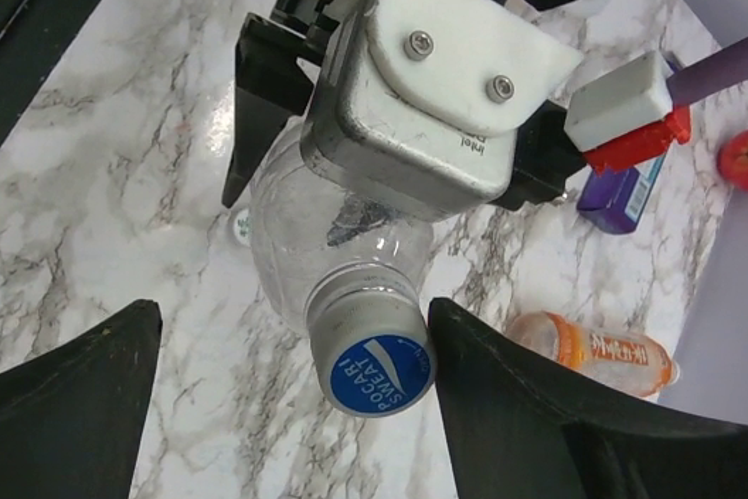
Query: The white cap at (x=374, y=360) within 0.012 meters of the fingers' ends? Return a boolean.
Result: False
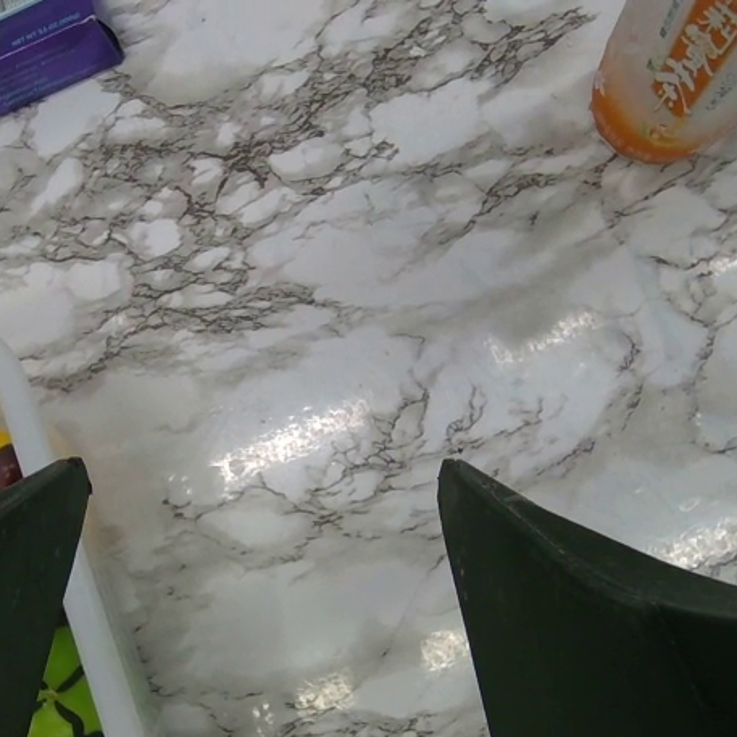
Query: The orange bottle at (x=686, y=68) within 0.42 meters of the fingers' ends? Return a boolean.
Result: True
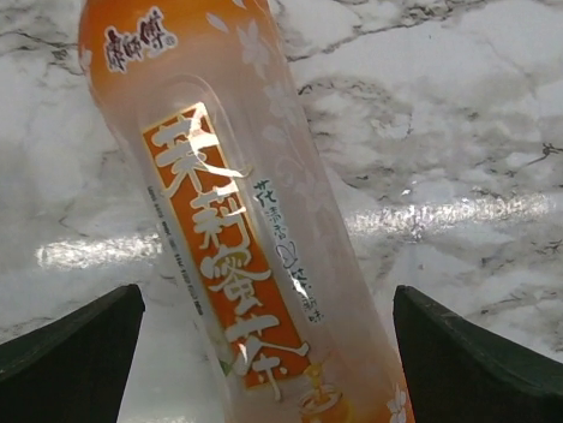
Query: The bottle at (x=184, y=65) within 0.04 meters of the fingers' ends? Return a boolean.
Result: False
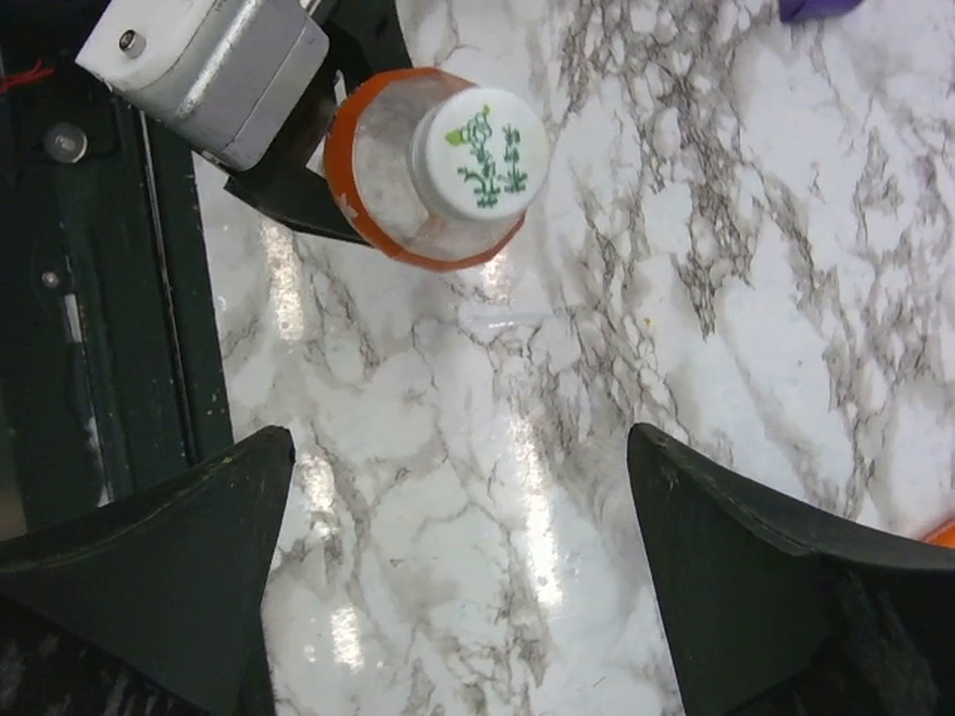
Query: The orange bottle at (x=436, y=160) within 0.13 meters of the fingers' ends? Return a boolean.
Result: True
